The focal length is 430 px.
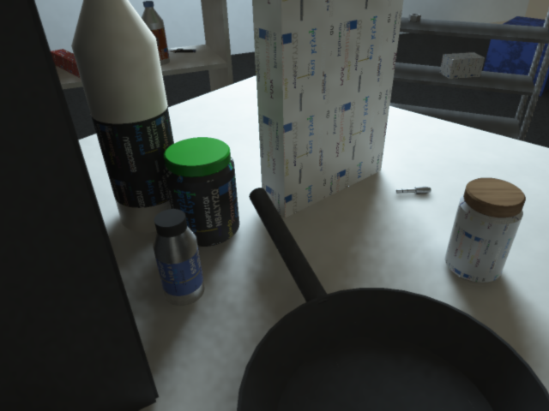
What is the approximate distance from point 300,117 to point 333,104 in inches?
2.21

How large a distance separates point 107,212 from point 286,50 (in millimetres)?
340

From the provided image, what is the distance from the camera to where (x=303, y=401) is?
0.37m

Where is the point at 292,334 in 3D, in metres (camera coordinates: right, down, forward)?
(0.016, 0.118, 0.395)

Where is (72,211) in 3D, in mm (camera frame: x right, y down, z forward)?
(-118, 4, 257)

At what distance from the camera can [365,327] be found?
0.42 m

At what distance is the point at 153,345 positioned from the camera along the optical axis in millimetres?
428

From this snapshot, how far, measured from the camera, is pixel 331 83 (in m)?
0.54

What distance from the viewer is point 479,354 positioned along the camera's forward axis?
37.5 centimetres

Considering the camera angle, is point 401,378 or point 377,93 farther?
point 377,93

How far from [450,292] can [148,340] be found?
1.068 ft

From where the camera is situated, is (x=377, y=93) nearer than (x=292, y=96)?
No

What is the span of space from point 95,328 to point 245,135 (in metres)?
0.56

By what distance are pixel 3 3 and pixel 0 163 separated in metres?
0.08

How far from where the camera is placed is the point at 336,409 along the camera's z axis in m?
0.36

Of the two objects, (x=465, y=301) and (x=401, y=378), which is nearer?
(x=401, y=378)

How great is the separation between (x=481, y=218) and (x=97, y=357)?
374mm

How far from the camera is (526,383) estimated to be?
338 millimetres

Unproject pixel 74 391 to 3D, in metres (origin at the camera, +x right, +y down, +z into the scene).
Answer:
(-0.148, 0.138, 0.327)

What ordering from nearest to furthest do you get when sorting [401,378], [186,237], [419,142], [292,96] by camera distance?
[401,378]
[186,237]
[292,96]
[419,142]

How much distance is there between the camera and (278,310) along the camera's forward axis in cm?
45.9

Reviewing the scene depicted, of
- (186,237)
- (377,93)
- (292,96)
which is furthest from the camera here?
(377,93)

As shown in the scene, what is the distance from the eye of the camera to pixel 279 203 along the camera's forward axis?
0.59 meters
